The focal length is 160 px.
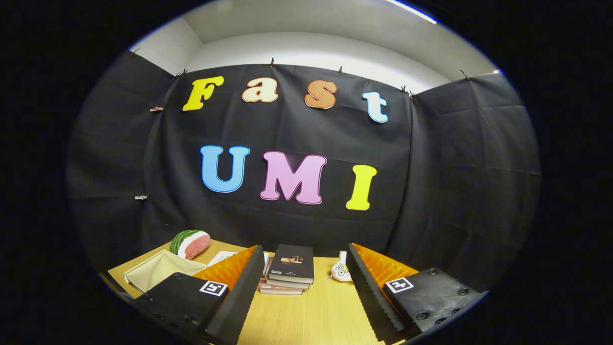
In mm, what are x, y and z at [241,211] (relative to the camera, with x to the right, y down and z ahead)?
(-405, 271, 940)

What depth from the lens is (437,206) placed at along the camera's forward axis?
2.389 ft

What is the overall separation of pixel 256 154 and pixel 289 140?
219 mm

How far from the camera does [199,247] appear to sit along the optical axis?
618 millimetres

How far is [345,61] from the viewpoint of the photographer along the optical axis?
0.977 m

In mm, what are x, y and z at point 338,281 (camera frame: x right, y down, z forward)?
(141, 543, 559)

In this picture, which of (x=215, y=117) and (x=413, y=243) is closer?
(x=413, y=243)

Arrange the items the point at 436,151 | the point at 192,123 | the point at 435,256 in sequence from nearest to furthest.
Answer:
the point at 435,256 < the point at 436,151 < the point at 192,123

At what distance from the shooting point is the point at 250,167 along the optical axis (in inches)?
37.39

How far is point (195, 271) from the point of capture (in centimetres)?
34.0

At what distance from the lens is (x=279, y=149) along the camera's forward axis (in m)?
0.955

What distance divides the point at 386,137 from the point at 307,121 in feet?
1.720

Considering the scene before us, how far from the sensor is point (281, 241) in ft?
3.093

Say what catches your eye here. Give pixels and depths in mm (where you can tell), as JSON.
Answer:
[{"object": "wooden table", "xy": [306, 315]}, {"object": "watermelon-slice toy", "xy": [190, 244], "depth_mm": 546}, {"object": "beige open fabric bin", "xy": [161, 269]}]

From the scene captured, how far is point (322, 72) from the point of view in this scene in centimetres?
95.9

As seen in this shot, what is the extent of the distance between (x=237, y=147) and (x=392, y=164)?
0.993 m

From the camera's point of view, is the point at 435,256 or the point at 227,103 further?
the point at 227,103

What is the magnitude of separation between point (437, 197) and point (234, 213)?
1.266 meters
